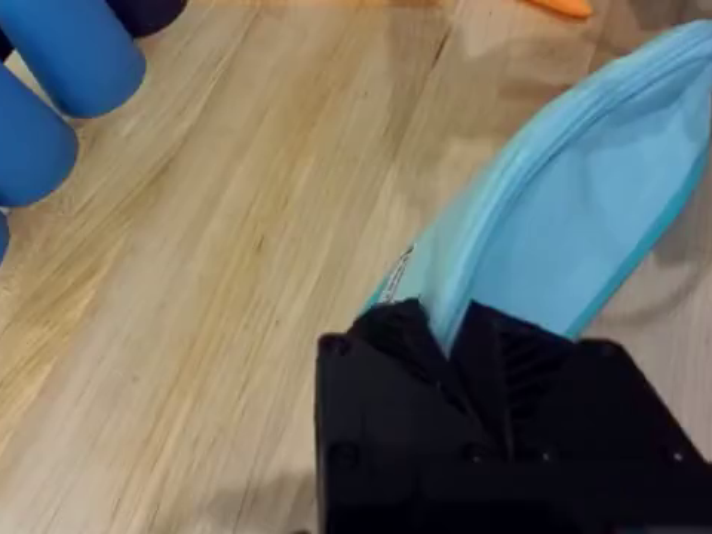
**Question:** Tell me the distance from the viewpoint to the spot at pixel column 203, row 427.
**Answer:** 0.269 meters

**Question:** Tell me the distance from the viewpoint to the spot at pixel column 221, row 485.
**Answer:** 0.257 meters

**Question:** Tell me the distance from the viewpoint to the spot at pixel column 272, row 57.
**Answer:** 0.372 meters

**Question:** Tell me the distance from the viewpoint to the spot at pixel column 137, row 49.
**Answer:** 0.373 meters

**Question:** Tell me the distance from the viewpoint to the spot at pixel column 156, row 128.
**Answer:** 0.355 meters

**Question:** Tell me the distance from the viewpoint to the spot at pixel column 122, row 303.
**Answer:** 0.302 meters

